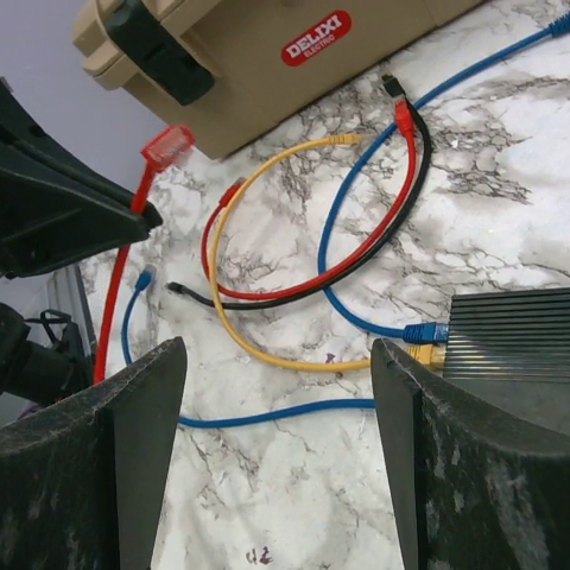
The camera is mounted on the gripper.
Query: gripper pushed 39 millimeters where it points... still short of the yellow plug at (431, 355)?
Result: yes
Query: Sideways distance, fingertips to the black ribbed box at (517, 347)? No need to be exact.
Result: 120 millimeters to the right
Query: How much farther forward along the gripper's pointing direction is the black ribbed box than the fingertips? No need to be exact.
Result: around 48 millimeters
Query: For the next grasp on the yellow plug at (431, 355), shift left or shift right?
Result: right
